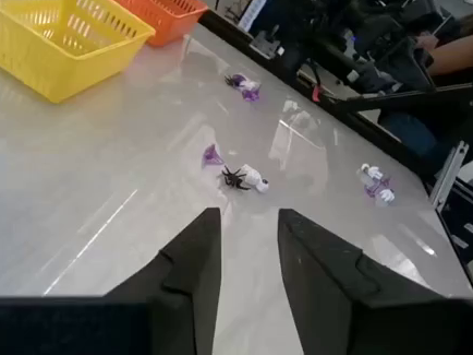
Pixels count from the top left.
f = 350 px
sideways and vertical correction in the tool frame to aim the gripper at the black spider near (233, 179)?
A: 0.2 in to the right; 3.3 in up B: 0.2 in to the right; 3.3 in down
B
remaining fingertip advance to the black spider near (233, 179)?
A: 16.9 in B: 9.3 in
B
